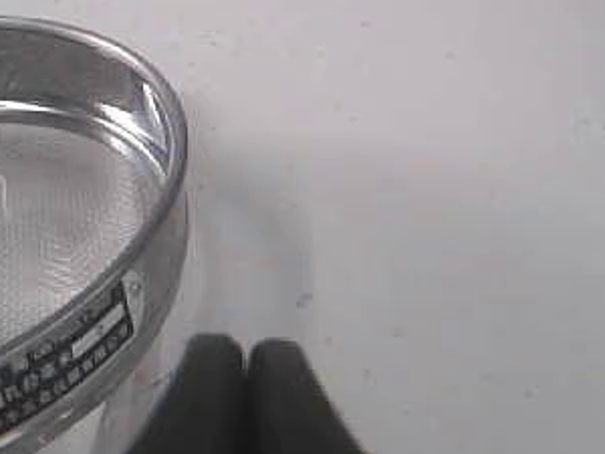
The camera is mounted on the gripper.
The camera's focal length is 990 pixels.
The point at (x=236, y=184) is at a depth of 40.9 cm.
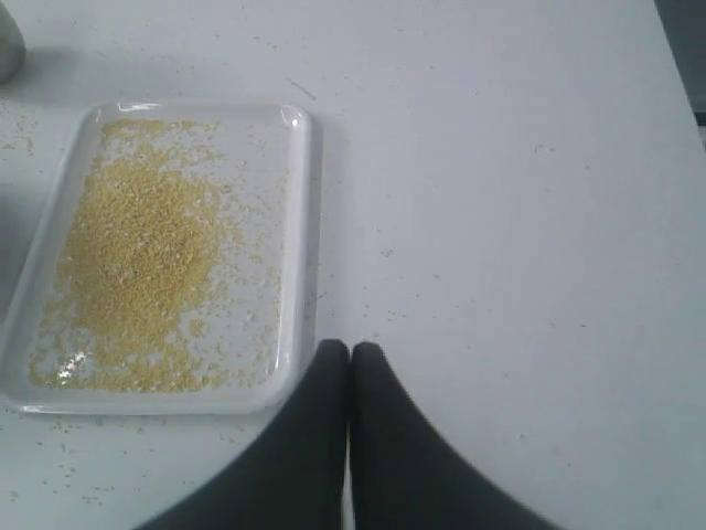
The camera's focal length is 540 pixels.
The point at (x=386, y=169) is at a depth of 44.6 cm.
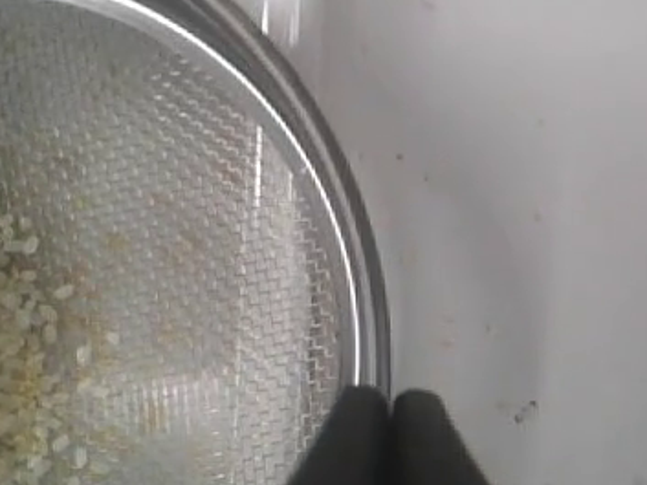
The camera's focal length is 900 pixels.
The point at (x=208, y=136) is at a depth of 23.8 cm.
